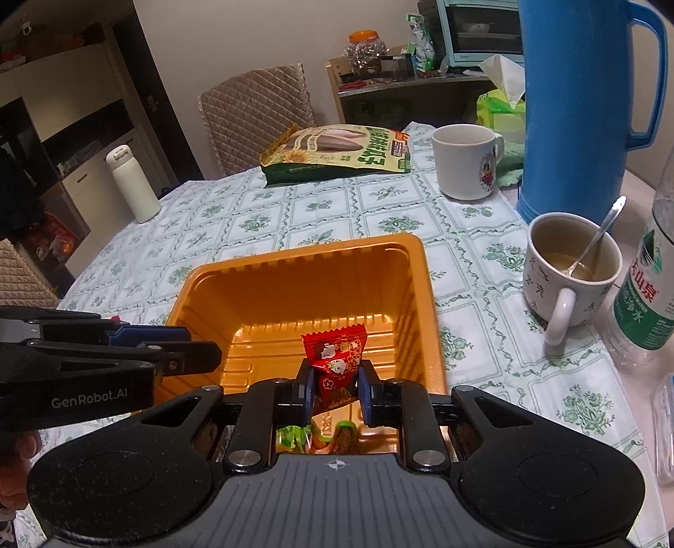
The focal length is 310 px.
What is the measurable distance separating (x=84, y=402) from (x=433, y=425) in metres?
0.112

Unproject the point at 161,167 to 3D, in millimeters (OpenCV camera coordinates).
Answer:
(-1806, -1291, 2715)

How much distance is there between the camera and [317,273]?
263 mm

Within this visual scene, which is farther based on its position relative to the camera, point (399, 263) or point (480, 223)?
point (480, 223)

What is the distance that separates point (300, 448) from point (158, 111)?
3380 millimetres

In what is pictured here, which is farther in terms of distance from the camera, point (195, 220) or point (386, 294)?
point (195, 220)

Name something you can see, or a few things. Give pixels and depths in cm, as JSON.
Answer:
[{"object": "orange tray", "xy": [294, 261], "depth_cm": 25.9}, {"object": "red candy packet", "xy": [335, 358], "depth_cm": 13.5}]

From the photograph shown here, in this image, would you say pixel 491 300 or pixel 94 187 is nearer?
pixel 491 300

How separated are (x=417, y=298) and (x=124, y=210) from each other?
2.851 meters

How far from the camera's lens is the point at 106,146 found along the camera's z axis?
6.575ft

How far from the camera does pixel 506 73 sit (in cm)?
38.2

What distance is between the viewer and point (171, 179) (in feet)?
9.410

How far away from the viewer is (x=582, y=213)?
242 millimetres

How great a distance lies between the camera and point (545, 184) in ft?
0.856

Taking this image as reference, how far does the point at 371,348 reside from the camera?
0.830 ft

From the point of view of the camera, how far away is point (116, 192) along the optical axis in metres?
2.099

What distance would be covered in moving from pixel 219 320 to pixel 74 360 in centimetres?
20.4

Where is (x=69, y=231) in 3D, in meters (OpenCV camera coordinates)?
(-1.943, -0.441, 1.641)
